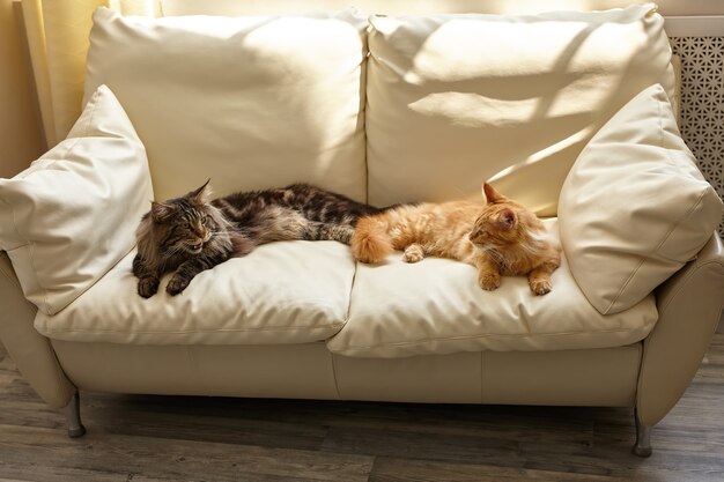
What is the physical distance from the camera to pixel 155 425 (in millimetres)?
2277

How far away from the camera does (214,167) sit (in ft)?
8.26

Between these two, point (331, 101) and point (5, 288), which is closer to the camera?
point (5, 288)

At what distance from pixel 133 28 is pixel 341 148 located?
853 mm

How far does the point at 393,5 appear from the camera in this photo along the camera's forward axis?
8.98 feet

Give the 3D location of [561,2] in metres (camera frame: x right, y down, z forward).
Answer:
(0.73, -0.87, 2.63)

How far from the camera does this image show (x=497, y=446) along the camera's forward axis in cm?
208

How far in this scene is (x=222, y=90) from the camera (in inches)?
98.0

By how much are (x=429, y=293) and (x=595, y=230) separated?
0.47 metres

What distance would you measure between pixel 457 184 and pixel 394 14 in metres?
0.77

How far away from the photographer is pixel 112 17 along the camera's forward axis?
2574 millimetres

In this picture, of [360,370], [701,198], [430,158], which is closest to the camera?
[701,198]

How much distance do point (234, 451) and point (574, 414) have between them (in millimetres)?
1031

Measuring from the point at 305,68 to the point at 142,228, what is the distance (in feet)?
2.53

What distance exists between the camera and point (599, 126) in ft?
7.67

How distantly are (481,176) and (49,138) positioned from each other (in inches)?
69.7

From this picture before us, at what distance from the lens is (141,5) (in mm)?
2736

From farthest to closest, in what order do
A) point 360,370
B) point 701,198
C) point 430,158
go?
point 430,158 → point 360,370 → point 701,198

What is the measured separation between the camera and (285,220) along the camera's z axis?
237cm

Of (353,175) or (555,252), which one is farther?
(353,175)

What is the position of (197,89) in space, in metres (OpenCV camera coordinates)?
(-0.57, -0.53, 2.49)

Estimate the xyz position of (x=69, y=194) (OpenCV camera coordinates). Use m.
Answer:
(-0.84, -0.13, 2.08)

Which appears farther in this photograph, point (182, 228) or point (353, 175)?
point (353, 175)
